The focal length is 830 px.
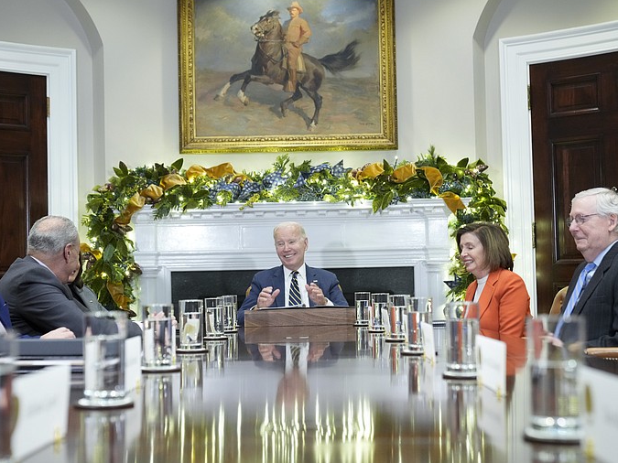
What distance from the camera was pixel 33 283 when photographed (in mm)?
3204

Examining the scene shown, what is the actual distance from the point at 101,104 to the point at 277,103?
1.39 metres

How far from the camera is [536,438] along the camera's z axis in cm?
112

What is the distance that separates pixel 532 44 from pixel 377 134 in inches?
52.8

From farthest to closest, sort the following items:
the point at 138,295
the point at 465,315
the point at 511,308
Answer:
the point at 138,295 → the point at 511,308 → the point at 465,315

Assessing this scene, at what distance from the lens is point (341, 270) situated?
629 cm

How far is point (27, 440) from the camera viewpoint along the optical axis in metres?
1.07

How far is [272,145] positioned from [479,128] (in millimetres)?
1616

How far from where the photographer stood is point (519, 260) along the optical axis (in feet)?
20.7

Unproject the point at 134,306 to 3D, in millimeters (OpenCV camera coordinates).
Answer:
(-1335, 570, 6306)

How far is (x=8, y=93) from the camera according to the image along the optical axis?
6232 mm

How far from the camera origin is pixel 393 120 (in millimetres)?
6495

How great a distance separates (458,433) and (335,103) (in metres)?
5.49

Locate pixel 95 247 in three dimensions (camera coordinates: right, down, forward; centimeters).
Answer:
(-159, 12, 614)

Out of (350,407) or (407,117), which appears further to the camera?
(407,117)

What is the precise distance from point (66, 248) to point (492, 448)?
2779mm

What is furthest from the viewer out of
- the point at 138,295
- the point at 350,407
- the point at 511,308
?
the point at 138,295

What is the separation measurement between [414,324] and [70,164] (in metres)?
4.62

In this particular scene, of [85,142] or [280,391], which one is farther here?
[85,142]

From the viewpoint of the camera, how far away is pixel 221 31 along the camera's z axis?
6.54m

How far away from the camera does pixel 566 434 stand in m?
1.12

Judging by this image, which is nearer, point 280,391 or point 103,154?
point 280,391

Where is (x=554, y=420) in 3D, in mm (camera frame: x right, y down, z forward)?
(332, 256, 1131)
